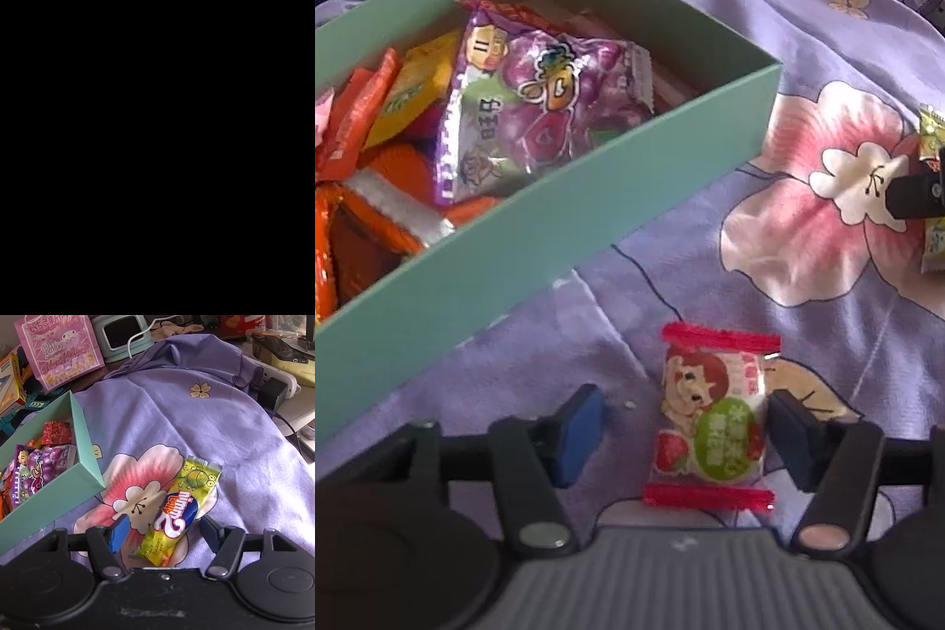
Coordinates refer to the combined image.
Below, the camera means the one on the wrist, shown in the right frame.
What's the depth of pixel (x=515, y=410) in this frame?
about 0.174 meters
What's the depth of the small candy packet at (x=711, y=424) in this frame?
about 0.144 meters
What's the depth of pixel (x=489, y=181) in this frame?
about 0.185 meters
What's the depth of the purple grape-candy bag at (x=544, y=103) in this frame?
about 0.189 meters
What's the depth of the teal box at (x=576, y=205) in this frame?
about 0.169 meters
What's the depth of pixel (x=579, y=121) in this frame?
about 0.204 meters
